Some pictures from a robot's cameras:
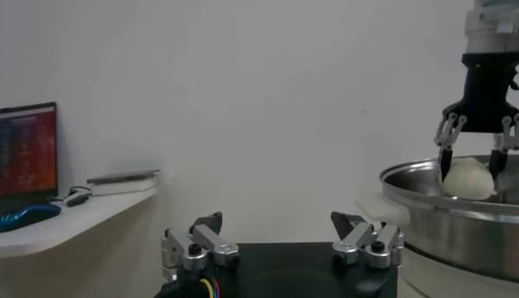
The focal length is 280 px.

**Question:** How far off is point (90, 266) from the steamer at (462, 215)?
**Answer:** 78.9 cm

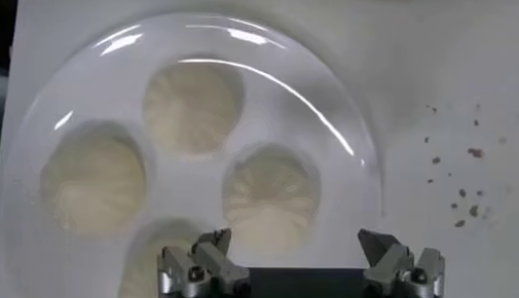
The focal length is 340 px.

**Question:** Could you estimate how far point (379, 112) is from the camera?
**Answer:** 32.2 cm

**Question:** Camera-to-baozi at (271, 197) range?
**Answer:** 31.0 cm

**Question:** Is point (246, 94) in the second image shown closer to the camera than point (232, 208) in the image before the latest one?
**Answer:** Yes

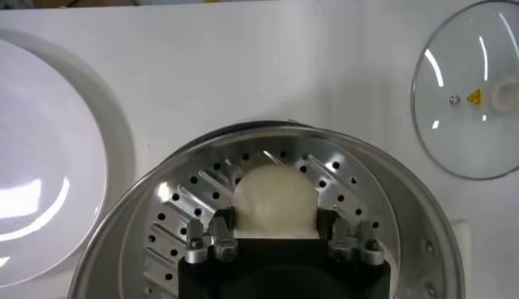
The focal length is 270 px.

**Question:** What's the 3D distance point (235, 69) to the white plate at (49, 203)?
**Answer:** 31.6 cm

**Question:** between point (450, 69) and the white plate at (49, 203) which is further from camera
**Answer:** Point (450, 69)

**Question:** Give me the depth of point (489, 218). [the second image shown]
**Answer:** 31.2 cm

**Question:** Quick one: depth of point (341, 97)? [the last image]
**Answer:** 41.2 cm

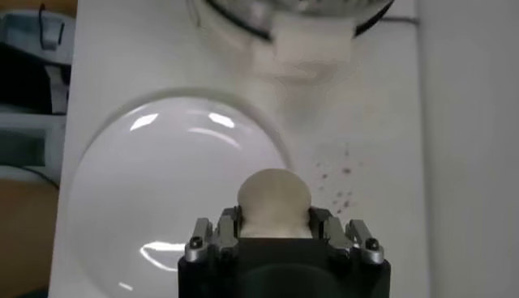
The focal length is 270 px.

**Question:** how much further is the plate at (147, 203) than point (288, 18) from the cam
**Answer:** 14.8 cm

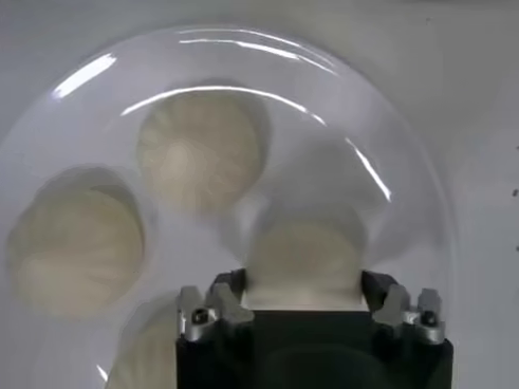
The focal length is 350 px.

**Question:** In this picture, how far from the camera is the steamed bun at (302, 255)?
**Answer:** 22.6 cm

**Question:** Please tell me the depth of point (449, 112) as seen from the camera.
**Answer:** 24.4 cm

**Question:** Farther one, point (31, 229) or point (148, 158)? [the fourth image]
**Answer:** Point (31, 229)

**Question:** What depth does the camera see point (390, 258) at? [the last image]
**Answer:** 23.3 cm

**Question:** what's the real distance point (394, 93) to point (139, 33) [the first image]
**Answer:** 60.5 cm

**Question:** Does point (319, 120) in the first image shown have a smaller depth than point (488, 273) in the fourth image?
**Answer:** No

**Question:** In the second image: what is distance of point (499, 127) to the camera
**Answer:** 32.0 cm

